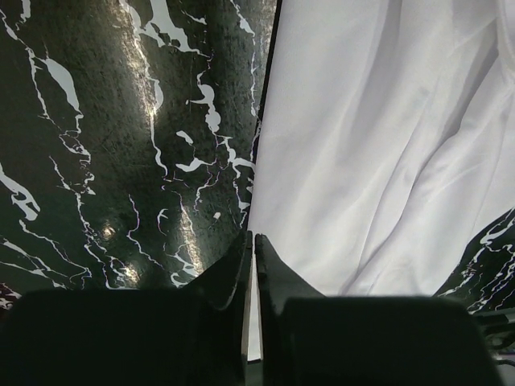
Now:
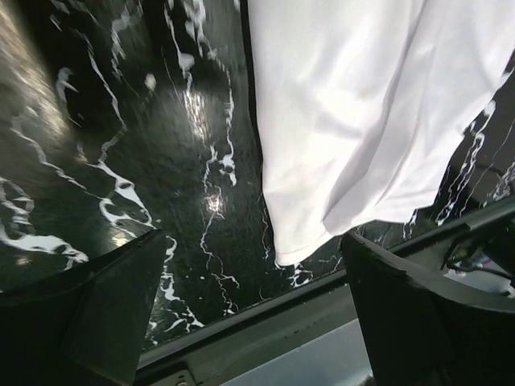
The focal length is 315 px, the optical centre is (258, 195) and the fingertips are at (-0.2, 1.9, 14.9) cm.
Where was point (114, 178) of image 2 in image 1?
[183, 263]
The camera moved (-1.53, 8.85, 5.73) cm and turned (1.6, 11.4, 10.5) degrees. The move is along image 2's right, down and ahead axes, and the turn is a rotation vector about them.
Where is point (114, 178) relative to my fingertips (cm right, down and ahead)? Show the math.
In image 1: (183, 263)
Lens distortion: small
Corrected for the turn = (183, 263) rotated by (-1.6, -11.4, -10.5) degrees = (128, 297)
Shift in y = 297 - 178 = 119 px
Pixels from centre = 297 - 195 = 102 px
Depth = (focal length * move down - pixels from centre * move ahead) / shift = (315 * 8.85 - 102 * 5.73) / 119 = (2787.75 - 584.46) / 119 = 2203.29 / 119 = 18.5 cm
Right of the camera = (x - centre x) * depth / focal length = (114 - 258) * 18.5 / 315 = -8.5 cm
Down from the camera = (y - centre y) * depth / focal length = (178 - 195) * 18.5 / 315 = -1.0 cm
Offset = (right, down, depth) - fingertips = (-8.5, -1.0, 18.5) - (-0.2, 1.9, 14.9) = (-8.3, -2.9, 3.6) cm
If I closed now, would that point be between the fingertips? no
